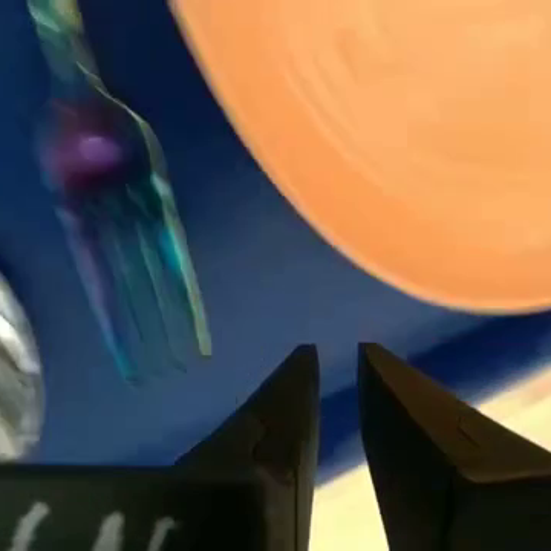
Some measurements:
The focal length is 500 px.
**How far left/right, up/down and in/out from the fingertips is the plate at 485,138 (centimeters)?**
5.0 cm right, then 4.2 cm up, then 6.1 cm forward.

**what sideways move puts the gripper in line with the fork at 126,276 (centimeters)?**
5.4 cm left.

